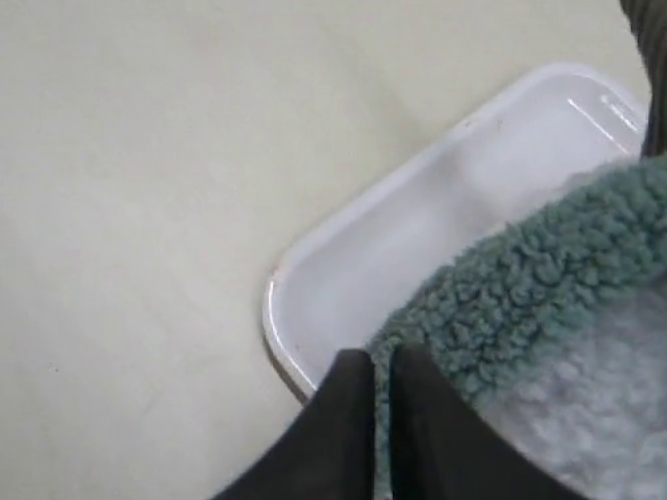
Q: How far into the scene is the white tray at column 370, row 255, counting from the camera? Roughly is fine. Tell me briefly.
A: Roughly 25 cm.
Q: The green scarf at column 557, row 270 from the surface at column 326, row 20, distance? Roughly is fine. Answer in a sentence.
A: That's roughly 20 cm.
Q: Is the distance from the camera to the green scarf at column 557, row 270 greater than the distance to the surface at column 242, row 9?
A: no
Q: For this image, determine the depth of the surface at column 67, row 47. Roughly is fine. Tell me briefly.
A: Approximately 27 cm.
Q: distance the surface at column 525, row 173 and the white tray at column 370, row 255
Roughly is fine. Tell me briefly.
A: Close to 8 cm.
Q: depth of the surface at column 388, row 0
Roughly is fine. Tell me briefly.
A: Close to 31 cm.
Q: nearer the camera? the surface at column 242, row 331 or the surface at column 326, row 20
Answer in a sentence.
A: It's the surface at column 242, row 331.
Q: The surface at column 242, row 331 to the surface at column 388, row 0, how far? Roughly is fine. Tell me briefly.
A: Just about 17 cm.
